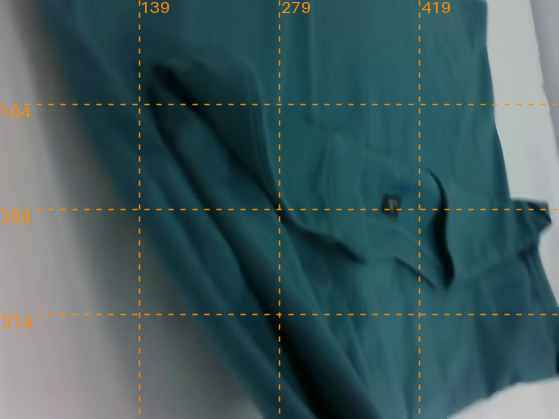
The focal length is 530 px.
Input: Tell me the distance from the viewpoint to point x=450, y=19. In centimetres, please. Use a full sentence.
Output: Point x=450, y=19 has a depth from the camera of 53.3 cm.
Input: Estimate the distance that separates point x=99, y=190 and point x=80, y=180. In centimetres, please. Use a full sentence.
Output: A string stretched from point x=99, y=190 to point x=80, y=180 would measure 0.8 cm.
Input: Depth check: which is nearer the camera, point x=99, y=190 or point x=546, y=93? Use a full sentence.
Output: Between point x=99, y=190 and point x=546, y=93, the one more in the foreground is point x=99, y=190.
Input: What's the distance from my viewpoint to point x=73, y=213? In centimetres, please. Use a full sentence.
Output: The range from the camera to point x=73, y=213 is 19.5 cm.
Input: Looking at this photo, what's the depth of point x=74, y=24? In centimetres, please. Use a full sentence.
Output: Point x=74, y=24 sits 20.7 cm from the camera.
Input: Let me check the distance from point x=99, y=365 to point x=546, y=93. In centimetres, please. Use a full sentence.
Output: A straight line from point x=99, y=365 to point x=546, y=93 would be 86.2 cm long.
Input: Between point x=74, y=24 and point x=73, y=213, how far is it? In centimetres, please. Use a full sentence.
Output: As the crow flies, point x=73, y=213 to point x=74, y=24 is 7.4 cm.
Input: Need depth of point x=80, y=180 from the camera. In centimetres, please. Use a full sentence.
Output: Point x=80, y=180 lies at roughly 20.0 cm from the camera.
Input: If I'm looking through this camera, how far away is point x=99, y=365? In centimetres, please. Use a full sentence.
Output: The camera is separated from point x=99, y=365 by 19.2 cm.
